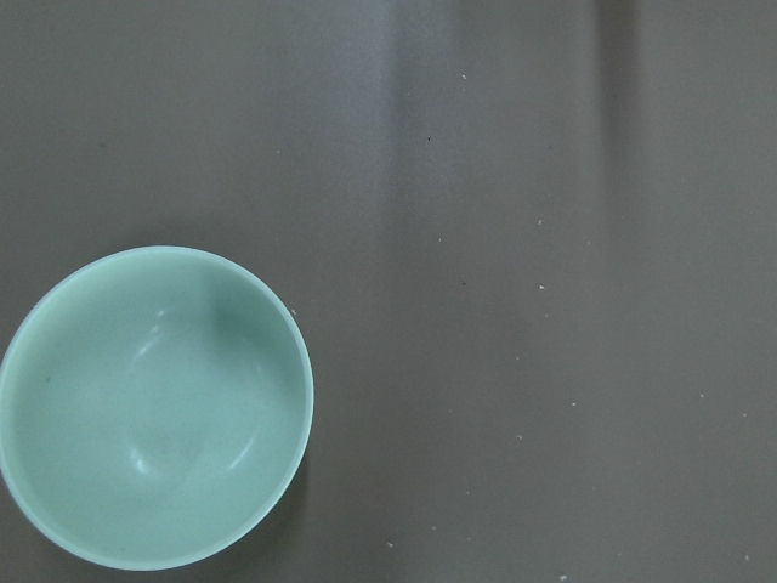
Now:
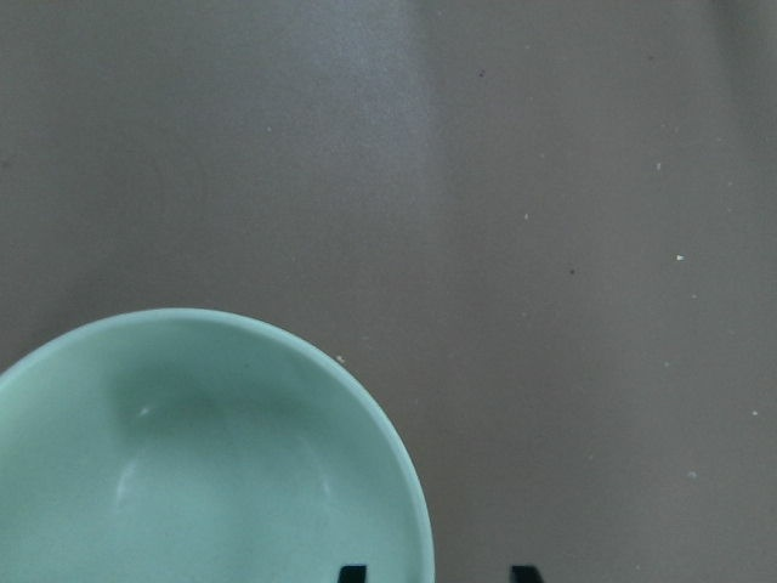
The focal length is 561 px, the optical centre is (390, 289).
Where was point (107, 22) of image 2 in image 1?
[188, 65]
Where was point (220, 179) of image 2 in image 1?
[240, 179]
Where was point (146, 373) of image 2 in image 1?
[166, 289]
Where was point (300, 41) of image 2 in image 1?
[311, 98]
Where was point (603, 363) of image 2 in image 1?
[472, 348]
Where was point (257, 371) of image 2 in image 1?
[234, 300]
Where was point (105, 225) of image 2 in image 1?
[159, 195]
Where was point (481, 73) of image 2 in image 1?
[429, 138]
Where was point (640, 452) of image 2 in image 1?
[485, 414]
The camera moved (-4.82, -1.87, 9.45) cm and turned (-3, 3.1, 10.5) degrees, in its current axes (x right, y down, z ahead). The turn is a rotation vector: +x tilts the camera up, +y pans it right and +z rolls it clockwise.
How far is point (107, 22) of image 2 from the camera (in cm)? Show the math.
In image 1: (188, 65)
Lens distortion: small
With the camera's turn undone = (188, 65) rotated by (3, -3.1, -10.5) degrees = (106, 70)
Disparity in y = 70 − 22 = 48 px
Pixels from centre = 70 − 289 = -219 px
Depth = (focal length × move down − pixels from centre × move ahead) / disparity = (561 × (-1.87) − (-219) × 9.45) / 48 = (-1049.07 − (-2069.55)) / 48 = 1020.48 / 48 = 21.3 cm
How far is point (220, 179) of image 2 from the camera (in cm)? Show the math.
In image 1: (240, 179)
Lens distortion: small
With the camera's turn undone = (240, 179) rotated by (3, -3.1, -10.5) degrees = (184, 179)
Disparity in x = 184 − 220 = -36 px
Pixels from centre = 184 − 390 = -206 px
Depth = (focal length × move right − pixels from centre × move ahead) / disparity = (561 × (-4.82) − (-206) × 9.45) / (-36) = (-2704.02 − (-1946.7)) / (-36) = -757.32 / (-36) = 21.0 cm
